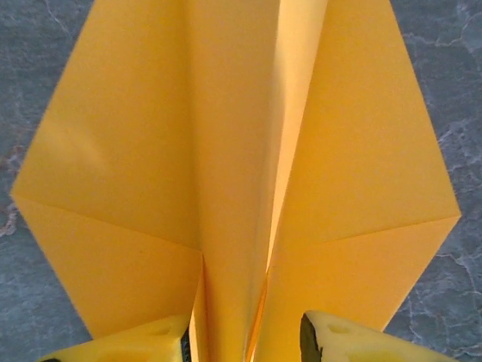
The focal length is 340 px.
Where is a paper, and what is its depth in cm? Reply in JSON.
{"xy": [259, 184], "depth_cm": 10.0}
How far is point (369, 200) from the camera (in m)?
0.109
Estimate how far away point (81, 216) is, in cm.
10.0
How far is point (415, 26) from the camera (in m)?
0.120
